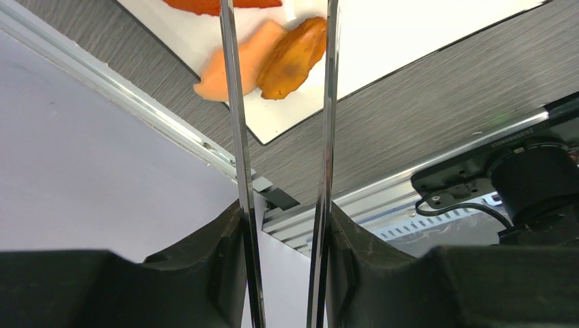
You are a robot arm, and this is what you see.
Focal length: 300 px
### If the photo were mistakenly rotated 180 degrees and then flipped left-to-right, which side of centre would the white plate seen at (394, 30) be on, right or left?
right

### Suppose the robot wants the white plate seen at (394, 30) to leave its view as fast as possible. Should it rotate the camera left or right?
left

